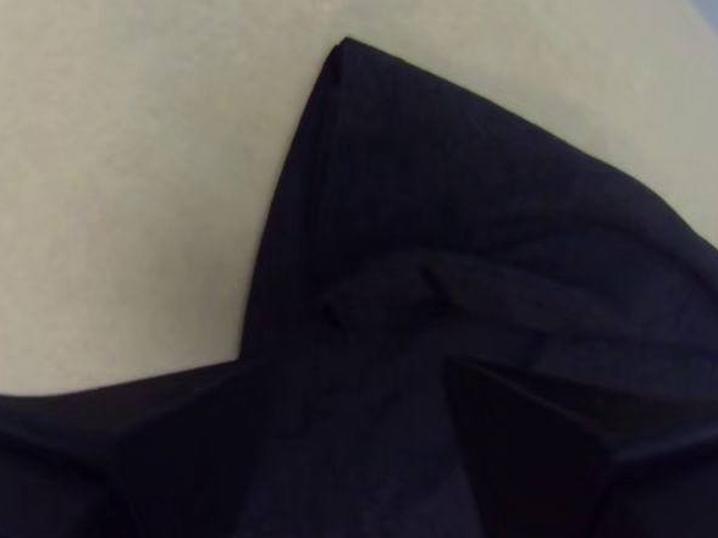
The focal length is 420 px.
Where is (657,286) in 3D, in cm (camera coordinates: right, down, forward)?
(18.0, 1.2, 20.8)

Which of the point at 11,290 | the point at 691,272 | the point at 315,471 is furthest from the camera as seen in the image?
the point at 691,272

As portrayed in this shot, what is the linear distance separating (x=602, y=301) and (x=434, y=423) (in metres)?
0.108

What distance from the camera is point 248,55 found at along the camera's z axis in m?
0.140

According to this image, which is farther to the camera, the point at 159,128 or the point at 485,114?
the point at 485,114

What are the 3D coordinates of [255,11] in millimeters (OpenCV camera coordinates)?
(-40, -99, 138)

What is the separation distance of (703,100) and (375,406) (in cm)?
34.3

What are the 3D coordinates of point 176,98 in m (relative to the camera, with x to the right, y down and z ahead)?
(-0.067, -0.062, 0.134)

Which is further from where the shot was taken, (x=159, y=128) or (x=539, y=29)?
(x=539, y=29)

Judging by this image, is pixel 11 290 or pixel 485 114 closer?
pixel 11 290

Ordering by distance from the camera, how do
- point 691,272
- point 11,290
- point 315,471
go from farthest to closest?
point 691,272
point 315,471
point 11,290

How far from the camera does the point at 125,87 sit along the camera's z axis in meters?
0.127

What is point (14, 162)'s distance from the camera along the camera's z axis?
117 millimetres

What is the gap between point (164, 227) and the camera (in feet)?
0.457

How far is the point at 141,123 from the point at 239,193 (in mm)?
46

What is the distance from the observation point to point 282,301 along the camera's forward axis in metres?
0.155

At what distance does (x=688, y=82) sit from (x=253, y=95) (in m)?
0.315

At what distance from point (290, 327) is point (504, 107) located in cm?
13.4

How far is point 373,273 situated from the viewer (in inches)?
6.10

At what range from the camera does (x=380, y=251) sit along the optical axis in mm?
155

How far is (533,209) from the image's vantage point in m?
0.172

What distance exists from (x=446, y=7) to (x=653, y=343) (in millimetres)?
227

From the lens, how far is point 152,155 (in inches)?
5.30
